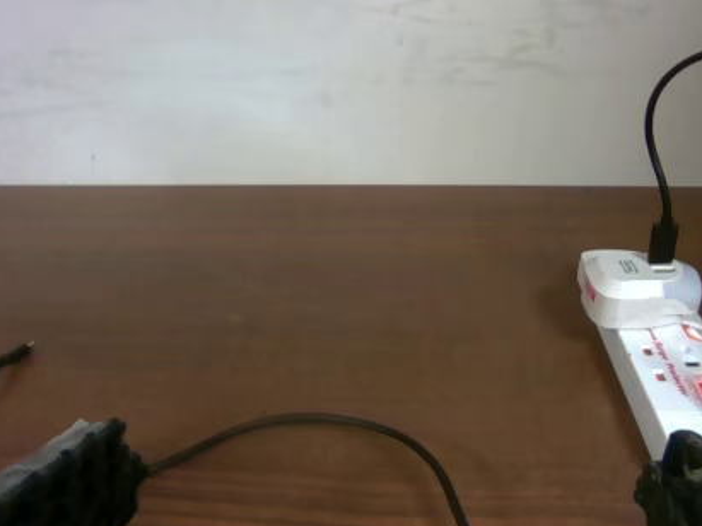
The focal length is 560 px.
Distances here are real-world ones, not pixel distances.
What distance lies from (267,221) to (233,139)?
0.389ft

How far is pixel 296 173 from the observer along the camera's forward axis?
0.635 m

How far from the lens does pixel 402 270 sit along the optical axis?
0.472 metres

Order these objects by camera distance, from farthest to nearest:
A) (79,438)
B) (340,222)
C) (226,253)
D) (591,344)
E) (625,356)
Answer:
(340,222)
(226,253)
(591,344)
(625,356)
(79,438)

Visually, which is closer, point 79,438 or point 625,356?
point 79,438

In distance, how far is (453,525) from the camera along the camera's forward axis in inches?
10.54

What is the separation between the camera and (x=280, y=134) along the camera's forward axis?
614 mm

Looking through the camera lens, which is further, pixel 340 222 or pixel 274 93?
pixel 274 93

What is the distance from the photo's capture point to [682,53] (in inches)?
20.73

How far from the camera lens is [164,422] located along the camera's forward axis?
0.337 meters

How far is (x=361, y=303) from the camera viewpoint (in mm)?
432

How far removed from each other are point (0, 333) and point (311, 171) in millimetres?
334

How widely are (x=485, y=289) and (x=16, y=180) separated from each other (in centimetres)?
56.0

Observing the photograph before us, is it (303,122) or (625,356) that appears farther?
(303,122)

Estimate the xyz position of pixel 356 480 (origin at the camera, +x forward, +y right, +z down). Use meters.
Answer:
(0.293, 0.003, 0.114)

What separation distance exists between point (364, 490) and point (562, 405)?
5.14 inches

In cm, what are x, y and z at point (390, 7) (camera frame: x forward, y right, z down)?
(53.6, 3.9, -25.1)

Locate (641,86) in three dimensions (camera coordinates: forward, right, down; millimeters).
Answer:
(548, 303, -184)

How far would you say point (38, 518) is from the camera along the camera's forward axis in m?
0.076

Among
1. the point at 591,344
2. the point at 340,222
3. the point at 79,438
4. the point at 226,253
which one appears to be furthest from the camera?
the point at 340,222

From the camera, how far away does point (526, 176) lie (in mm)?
610

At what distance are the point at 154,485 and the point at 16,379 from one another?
14.6 centimetres

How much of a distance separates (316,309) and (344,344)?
0.047 meters
